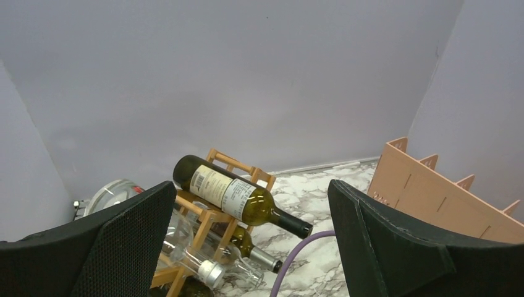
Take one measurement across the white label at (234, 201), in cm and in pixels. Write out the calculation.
Actual size ≈ 6.3 cm
Edges: (229, 214), (244, 182)
Size in pixels = √((244 - 229)² + (214 - 182)²) = 35 px
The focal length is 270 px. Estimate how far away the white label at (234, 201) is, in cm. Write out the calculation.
Distance from the camera = focal length × actual size / size in pixels = 270 × 6.3 / 35 = 48.6 cm
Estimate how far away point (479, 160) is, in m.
0.822
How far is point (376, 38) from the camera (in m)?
0.785
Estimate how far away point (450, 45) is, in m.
0.866
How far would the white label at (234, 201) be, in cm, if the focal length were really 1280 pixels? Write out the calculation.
Distance from the camera = focal length × actual size / size in pixels = 1280 × 6.3 / 35 = 230.4 cm
